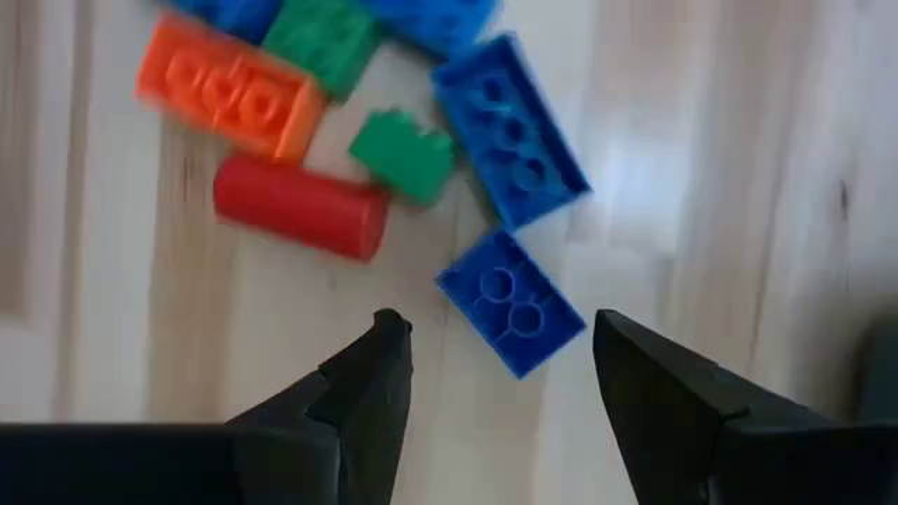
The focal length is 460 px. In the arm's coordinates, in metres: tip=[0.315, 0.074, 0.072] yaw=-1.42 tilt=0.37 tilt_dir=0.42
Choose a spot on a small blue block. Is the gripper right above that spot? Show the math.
Small blue block: pixel (508, 300)
Spot straight below the gripper: (503, 308)
Offset right in the picture: about 0.002 m
Offset up in the picture: about 0.003 m
Picture right, in the arm's axes = (cos(yaw), sin(yaw)) = (cos(-1.42), sin(-1.42)) = (0.150, -0.989)
Picture up, in the arm's axes = (-sin(yaw), cos(yaw)) = (0.989, 0.150)
Move = offset right * picture right + offset up * picture up = 0.002 * (0.150, -0.989) + 0.003 * (0.989, 0.150) = (0.003, -0.002) m
New position = tip + move = (0.315, 0.074) + (0.003, -0.002) = (0.318, 0.072) m
Length of the move = sqrt(0.003^2 + (-0.002)^2) = 0.004 m
Lined up (within 0.02 m)? 0.004 < 0.02, so yes
